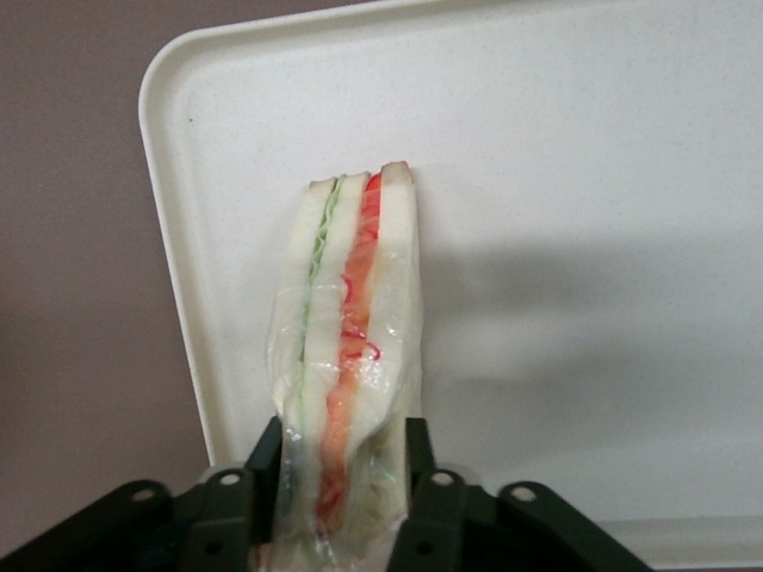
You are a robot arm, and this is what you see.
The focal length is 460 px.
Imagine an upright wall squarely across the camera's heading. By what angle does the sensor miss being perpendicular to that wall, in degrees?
12°

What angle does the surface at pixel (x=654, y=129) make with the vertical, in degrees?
90°

